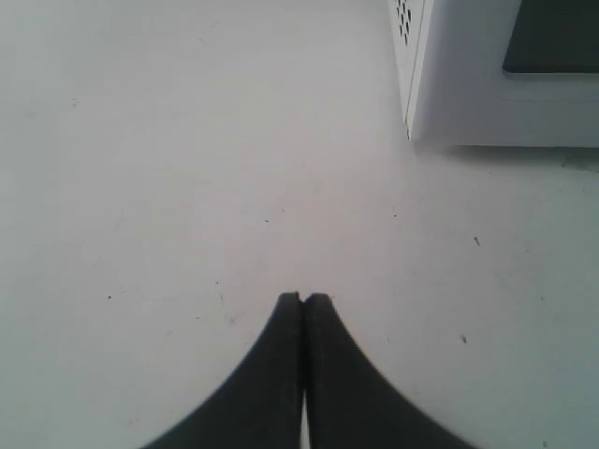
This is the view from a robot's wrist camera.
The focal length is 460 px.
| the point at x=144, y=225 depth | 12.0in |
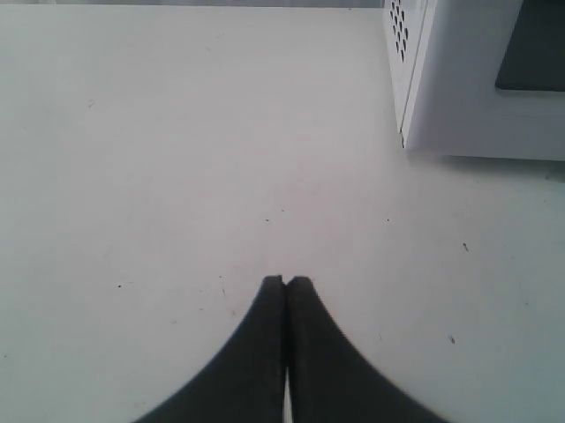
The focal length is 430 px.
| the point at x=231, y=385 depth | 2.7in |
